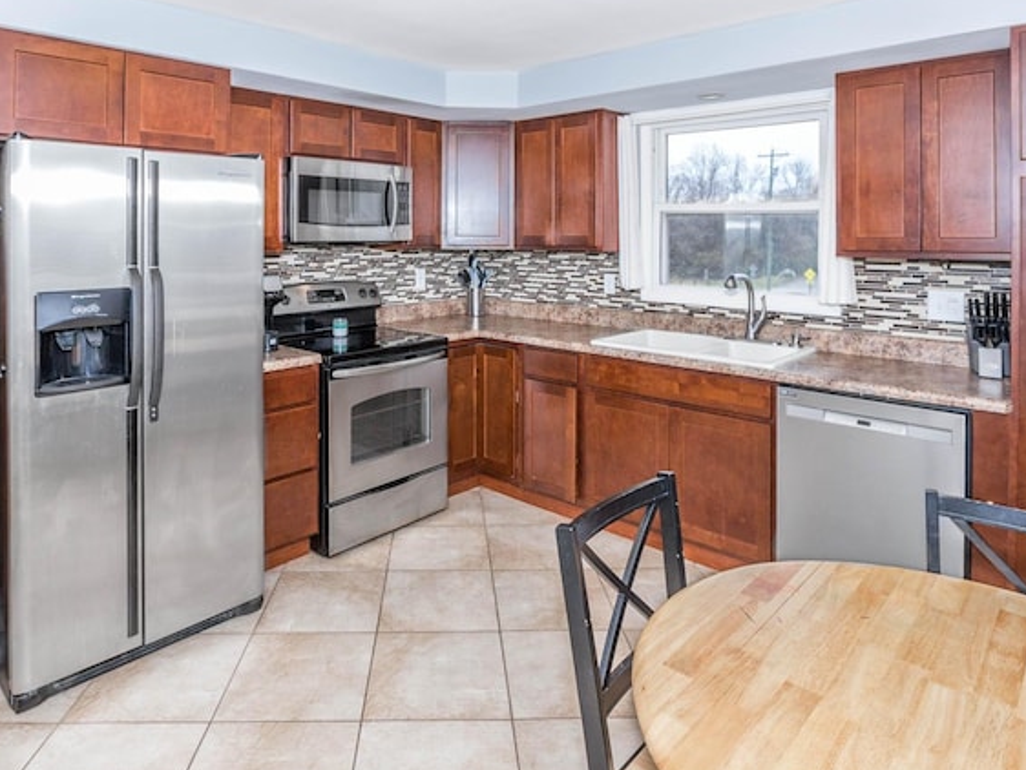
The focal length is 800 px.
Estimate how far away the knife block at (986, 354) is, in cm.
292.4
